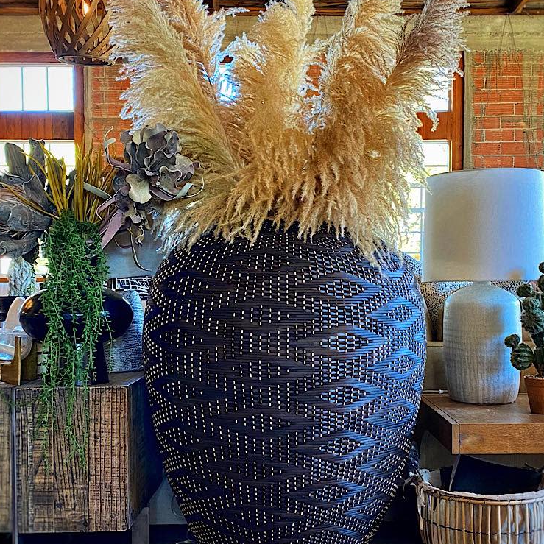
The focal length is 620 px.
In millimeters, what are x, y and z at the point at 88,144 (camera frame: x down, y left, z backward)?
(-219, 315, -1064)

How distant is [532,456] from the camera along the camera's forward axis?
121cm

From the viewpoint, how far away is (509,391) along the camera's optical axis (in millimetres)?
1174

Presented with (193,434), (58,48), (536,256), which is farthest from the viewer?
(58,48)

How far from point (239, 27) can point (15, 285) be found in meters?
0.61

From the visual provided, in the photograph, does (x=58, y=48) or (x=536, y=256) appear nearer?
(x=536, y=256)

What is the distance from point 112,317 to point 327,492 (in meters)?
0.48

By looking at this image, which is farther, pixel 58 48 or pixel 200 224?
pixel 58 48

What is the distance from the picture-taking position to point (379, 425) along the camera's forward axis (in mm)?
948

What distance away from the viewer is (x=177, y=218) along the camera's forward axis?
1018 mm

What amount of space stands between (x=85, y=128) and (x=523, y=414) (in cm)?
90

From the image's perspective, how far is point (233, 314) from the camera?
911 mm

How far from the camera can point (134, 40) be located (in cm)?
95

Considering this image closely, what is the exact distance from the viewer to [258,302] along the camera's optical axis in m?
0.91

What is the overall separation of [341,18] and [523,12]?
0.96 ft

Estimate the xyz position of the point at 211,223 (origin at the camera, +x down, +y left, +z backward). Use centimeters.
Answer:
(-8, 10, -98)

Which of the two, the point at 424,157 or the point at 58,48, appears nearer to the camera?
the point at 424,157

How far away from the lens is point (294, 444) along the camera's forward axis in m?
0.91

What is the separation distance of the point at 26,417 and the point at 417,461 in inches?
29.8

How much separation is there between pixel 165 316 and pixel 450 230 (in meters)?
0.58

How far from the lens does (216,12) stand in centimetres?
105

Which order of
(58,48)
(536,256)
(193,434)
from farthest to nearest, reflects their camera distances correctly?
1. (58,48)
2. (536,256)
3. (193,434)

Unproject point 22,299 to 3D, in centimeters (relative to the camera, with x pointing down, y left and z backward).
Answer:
(5, 44, -111)
